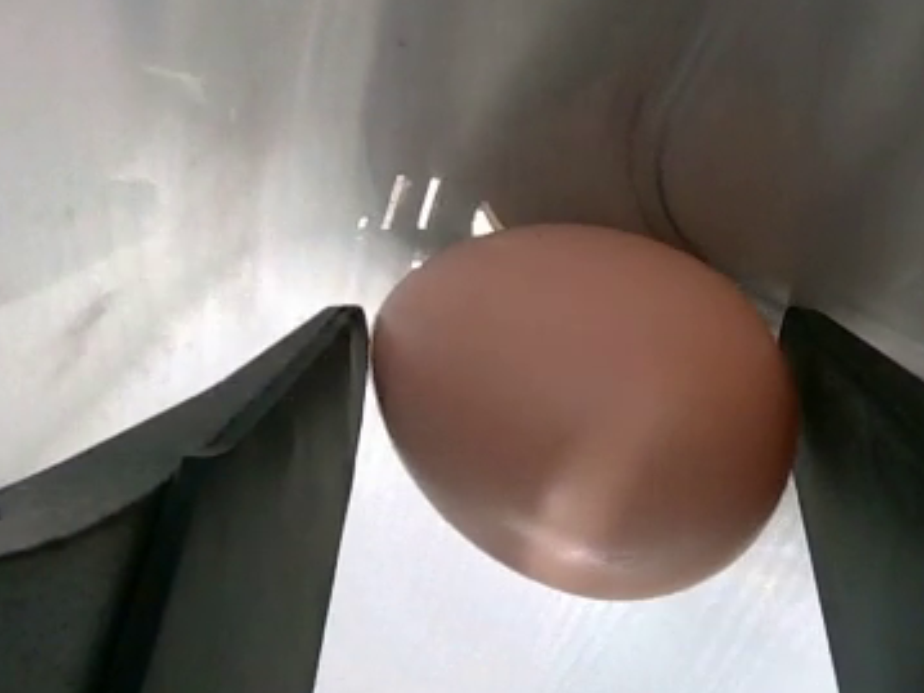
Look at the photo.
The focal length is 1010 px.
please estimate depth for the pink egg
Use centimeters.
12.3 cm.
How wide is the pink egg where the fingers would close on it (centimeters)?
5.0 cm.
